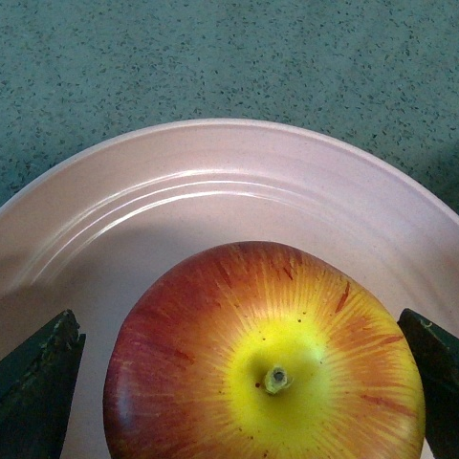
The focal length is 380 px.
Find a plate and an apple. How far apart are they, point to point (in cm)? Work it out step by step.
Plate: pixel (157, 195), depth ≈ 14.9 cm
Apple: pixel (255, 353), depth ≈ 7.3 cm
Difference in the image plane ≈ 4.6 cm
Depth difference = 14.9 − 7.3 = 7.6 cm
Total distance = √(difference in the image plane² + depth difference²) = √(4.6² + 7.6²) = 8.9 cm
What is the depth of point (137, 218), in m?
0.15
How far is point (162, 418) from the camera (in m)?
0.07
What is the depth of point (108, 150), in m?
0.14
